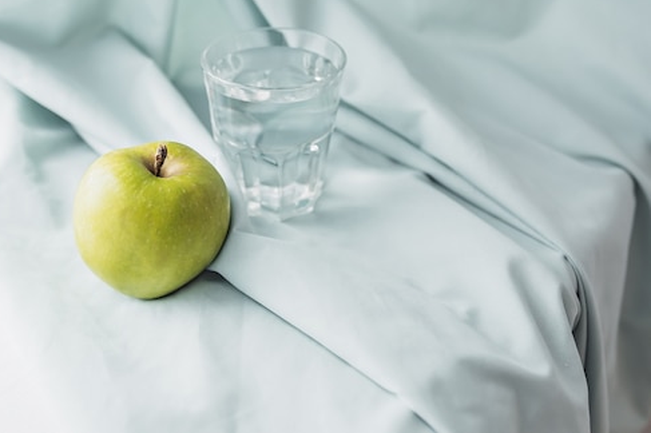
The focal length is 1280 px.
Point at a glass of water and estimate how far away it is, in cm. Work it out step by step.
Location: (274, 112)
Endpoints: (268, 28), (282, 218)
Span in pixels = sqrt((282 - 268)**2 + (218 - 28)**2) = 191 px
True span ~ 10.5 cm
Depth = focal length * true span / span in pixels = 1280 * 10.5 / 191 = 70.4 cm
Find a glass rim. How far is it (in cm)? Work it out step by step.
Location: (280, 32)
Endpoints: (201, 56), (345, 56)
Span in pixels = 345 - 201 = 144 px
True span ~ 8.1 cm
Depth = focal length * true span / span in pixels = 1280 * 8.1 / 144 = 72.0 cm
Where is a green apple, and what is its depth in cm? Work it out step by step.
Location: (150, 217)
Endpoints: (86, 262), (217, 170)
Span in pixels = sqrt((217 - 86)**2 + (262 - 170)**2) = 160 px
True span ~ 7.9 cm
Depth = focal length * true span / span in pixels = 1280 * 7.9 / 160 = 63.2 cm
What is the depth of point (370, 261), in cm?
65.7
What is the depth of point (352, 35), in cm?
76.8
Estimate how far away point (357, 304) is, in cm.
61.8
